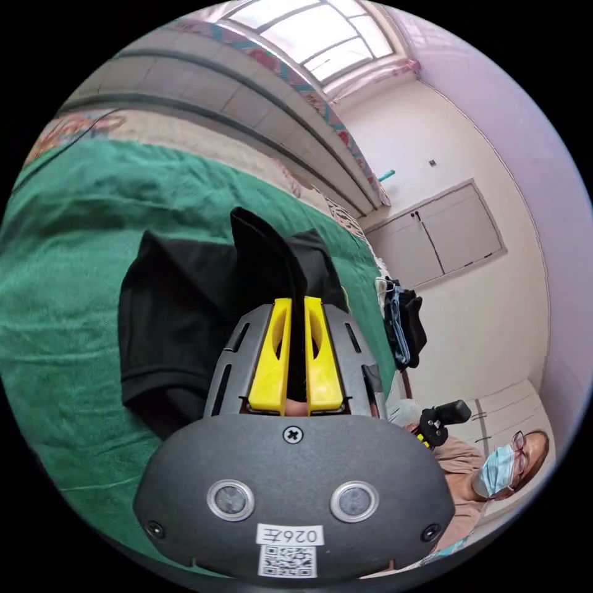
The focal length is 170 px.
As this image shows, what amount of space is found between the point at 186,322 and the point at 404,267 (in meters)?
3.144

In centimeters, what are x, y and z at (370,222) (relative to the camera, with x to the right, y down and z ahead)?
(127.2, -142.4, 276.7)

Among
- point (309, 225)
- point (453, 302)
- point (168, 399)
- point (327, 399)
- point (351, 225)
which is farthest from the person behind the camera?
point (453, 302)

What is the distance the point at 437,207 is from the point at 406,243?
0.855 m

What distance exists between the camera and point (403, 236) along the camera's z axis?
8.218 ft

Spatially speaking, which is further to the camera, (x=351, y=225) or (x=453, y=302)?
(x=453, y=302)

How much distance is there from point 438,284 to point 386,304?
7.068 ft

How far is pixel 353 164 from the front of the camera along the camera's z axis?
55.58 inches

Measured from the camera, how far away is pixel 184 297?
0.690ft

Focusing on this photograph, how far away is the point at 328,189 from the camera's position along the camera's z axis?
180.1cm

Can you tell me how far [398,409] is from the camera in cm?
63.5

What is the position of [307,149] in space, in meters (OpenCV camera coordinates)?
(0.064, -1.274, 1.121)

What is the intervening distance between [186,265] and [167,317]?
77 millimetres

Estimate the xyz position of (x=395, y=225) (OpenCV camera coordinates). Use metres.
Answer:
(1.628, -1.320, 2.541)

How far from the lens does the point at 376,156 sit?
7.554 ft

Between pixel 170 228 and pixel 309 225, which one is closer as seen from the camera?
pixel 170 228

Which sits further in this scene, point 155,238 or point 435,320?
point 435,320

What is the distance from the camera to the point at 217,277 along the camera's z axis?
0.247m

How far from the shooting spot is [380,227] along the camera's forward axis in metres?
2.690

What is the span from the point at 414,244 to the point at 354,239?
7.160 ft

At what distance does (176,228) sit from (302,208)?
0.477 metres

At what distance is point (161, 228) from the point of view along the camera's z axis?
22.8 cm

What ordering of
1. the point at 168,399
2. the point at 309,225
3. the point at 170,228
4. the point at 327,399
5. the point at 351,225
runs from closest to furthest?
the point at 327,399 → the point at 168,399 → the point at 170,228 → the point at 309,225 → the point at 351,225
